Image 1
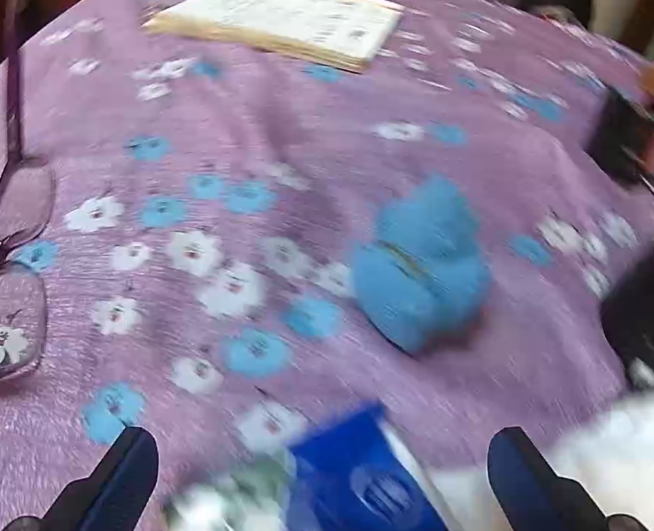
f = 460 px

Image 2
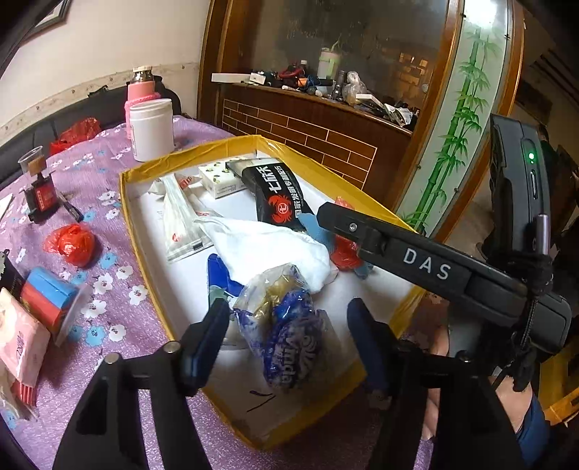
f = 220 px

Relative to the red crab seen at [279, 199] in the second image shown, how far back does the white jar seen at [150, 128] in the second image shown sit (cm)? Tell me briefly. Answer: 8.0 centimeters, approximately.
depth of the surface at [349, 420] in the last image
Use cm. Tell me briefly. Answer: It's roughly 11.7 centimeters from the lens.
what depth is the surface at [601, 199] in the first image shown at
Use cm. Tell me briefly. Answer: That's 26.7 centimeters.
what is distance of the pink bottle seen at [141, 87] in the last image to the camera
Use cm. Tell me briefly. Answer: Its depth is about 32.3 centimeters.
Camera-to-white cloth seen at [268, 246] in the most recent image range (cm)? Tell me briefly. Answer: I'd say 15.2 centimeters.
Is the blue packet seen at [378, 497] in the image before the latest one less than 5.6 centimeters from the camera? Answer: no
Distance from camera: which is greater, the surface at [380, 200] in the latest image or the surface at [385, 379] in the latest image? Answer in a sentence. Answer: The surface at [380, 200] in the latest image is more distant.
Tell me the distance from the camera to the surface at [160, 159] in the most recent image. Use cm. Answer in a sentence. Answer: The surface at [160, 159] in the most recent image sits about 24.8 centimeters away.
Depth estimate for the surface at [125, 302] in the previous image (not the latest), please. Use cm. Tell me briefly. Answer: I'd say 16.6 centimeters.
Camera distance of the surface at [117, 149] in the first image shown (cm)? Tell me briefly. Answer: Roughly 22.3 centimeters.
